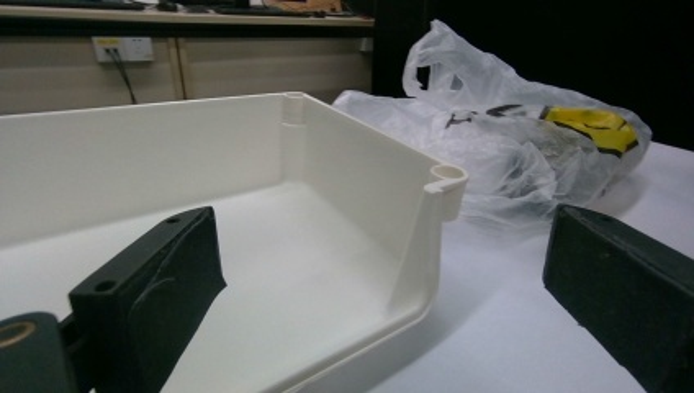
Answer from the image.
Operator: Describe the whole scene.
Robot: An empty white tray with raised sides sits on a white surface, with a crumpled, see-through bag behind it. Dark gripper fingers reach in from the left and right. In the background there is a desk and a wall socket with a cord plugged in.
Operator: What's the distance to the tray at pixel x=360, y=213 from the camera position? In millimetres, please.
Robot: 256
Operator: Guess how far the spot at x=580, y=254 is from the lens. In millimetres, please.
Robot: 79
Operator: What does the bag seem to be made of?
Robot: It seems to be made of thin, translucent plastic.
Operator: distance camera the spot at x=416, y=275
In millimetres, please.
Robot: 178
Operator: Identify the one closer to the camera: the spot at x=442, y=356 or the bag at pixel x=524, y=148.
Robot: spot at x=442, y=356
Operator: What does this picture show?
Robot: It shows a gripper's view of a white tray and a crumpled bag on a white surface.
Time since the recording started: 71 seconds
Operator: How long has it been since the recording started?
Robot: 71 seconds
